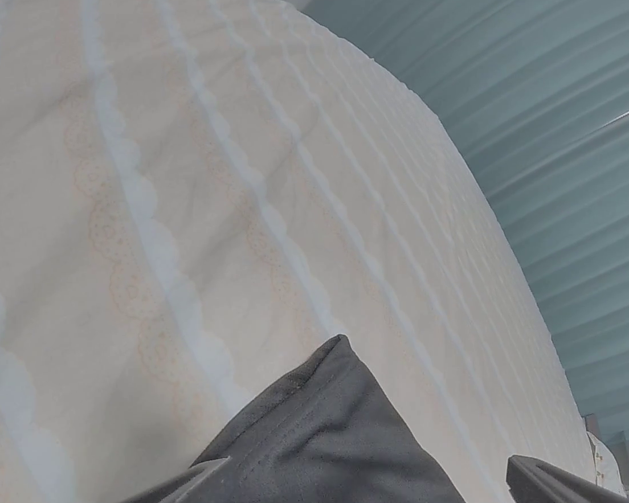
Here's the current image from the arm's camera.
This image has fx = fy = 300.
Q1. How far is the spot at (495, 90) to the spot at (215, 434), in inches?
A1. Around 62.7 in, point to point.

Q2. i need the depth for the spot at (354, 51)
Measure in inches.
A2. Its depth is about 24.8 in.

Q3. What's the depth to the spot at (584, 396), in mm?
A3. 965 mm.

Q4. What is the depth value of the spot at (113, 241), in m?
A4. Its depth is about 0.121 m.

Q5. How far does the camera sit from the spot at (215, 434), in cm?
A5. 10.5 cm, roughly.

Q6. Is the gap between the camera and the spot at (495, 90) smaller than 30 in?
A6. No.

